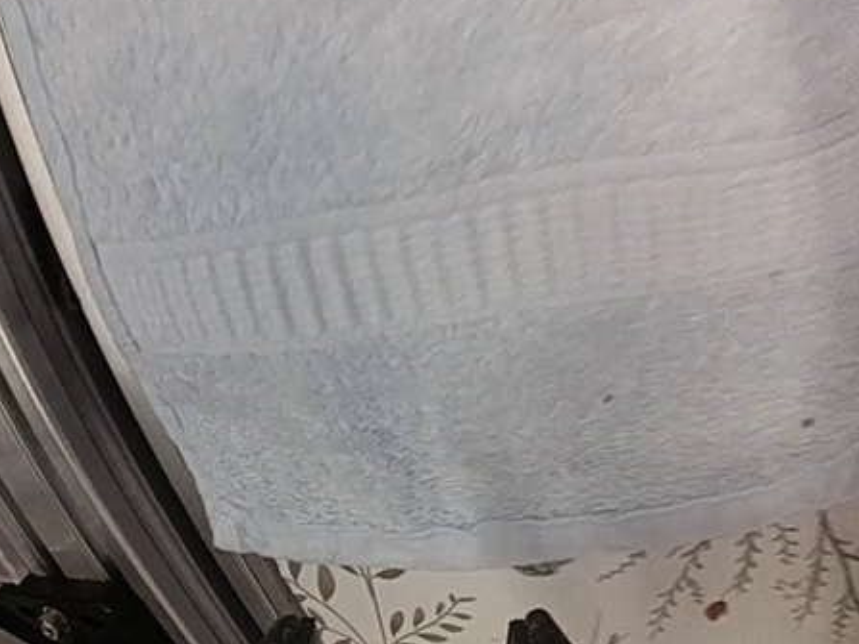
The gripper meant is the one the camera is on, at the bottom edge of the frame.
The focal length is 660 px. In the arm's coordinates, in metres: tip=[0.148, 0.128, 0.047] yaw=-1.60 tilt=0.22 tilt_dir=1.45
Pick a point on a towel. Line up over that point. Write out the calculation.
Towel: at (539, 202)
Going straight down, the gripper lands at: (455, 471)
Gap right in the image ≈ 0.013 m
Gap up in the image ≈ 0.057 m
Image right, in the arm's axes = (cos(yaw), sin(yaw)) = (cos(-1.60), sin(-1.60)) = (-0.029, -1.000)
Image up, in the arm's axes = (-sin(yaw), cos(yaw)) = (1.000, -0.029)
Move = gap right × image right + gap up × image up = 0.013 × (-0.029, -1.000) + 0.057 × (1.000, -0.029) = (0.057, -0.015) m
New position = tip + move = (0.148, 0.128) + (0.057, -0.015) = (0.205, 0.113) m
Length of the move = √(0.057² + (-0.015)²) = 0.059 m
Lined up to begin with (within 0.02 m)? 0.059 ≥ 0.02, so no
